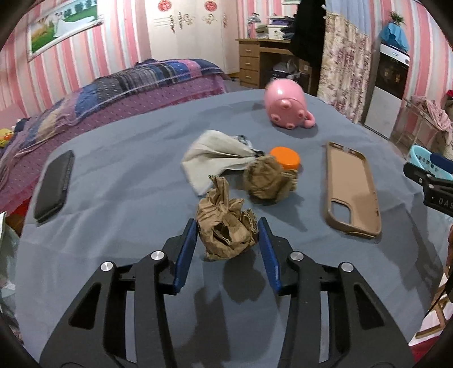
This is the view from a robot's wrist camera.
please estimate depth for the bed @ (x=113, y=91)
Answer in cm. 76.0 cm
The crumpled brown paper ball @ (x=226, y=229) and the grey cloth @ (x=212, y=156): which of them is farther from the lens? The grey cloth
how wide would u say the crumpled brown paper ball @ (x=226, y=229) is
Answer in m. 0.039 m
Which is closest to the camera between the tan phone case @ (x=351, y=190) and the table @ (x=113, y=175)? The tan phone case
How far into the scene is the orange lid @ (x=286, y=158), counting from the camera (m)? 0.201 m
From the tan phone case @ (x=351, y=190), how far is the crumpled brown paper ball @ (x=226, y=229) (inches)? 6.5 in
